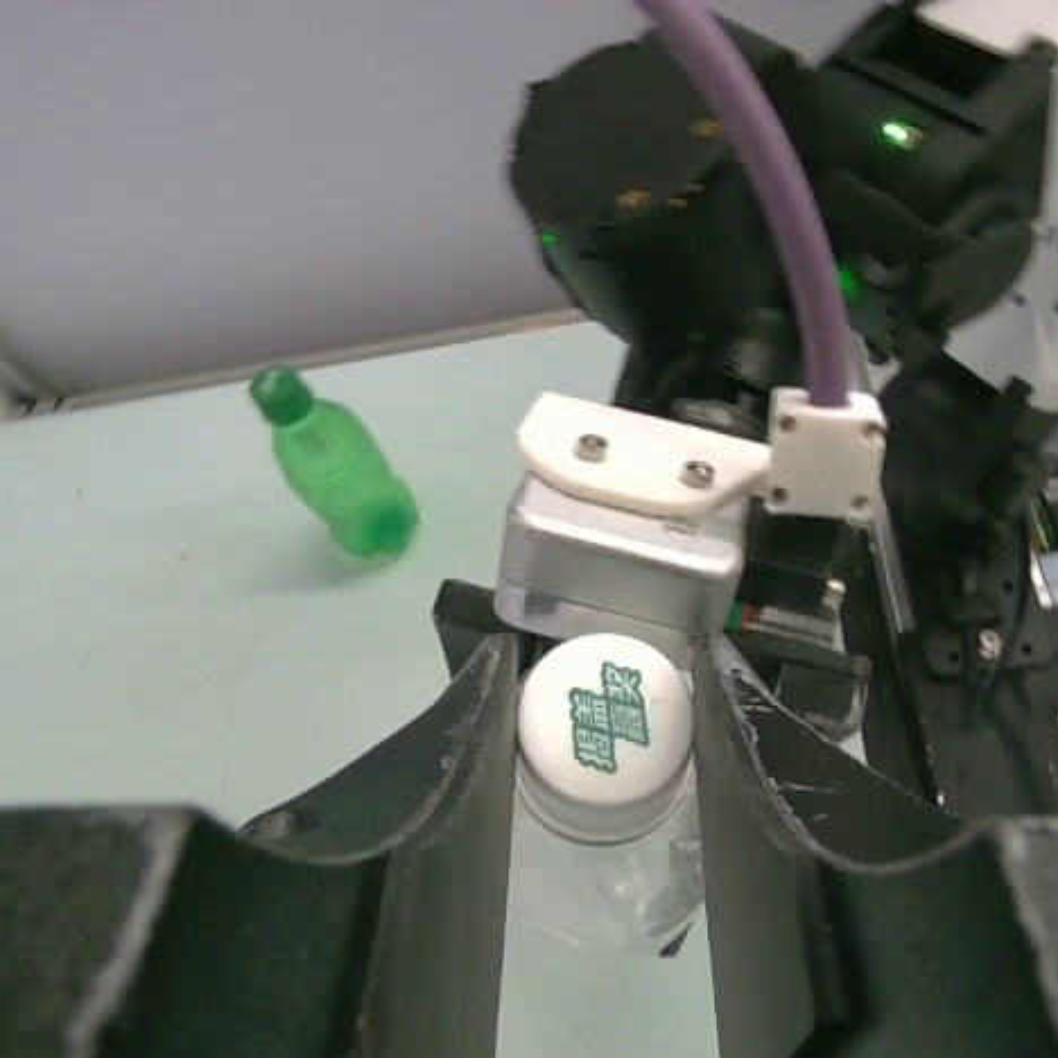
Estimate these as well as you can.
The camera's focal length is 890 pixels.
Input: Going left to right through the image, is the white cap at pixel (x=606, y=713) the first of the white cap at pixel (x=606, y=713) and the green cap at pixel (x=281, y=394) you would count?
Output: No.
Input: If the white cap at pixel (x=606, y=713) is struck on the side facing away from the green cap at pixel (x=281, y=394), which way does it get knocked from the camera's view, left or right?
Output: Left.
Input: If the white cap at pixel (x=606, y=713) were moved to exactly where the green cap at pixel (x=281, y=394) is, would it look bigger in the photo?
Output: No.
Input: Using the usual image convention with the origin at the top-left corner, which has a smaller row index: the white cap at pixel (x=606, y=713) or the green cap at pixel (x=281, y=394)?
Output: The green cap.
Input: If a curtain were drawn across the photo starting from the left edge, would the green bottle at pixel (x=335, y=469) be hidden before the centre is?
Output: Yes.
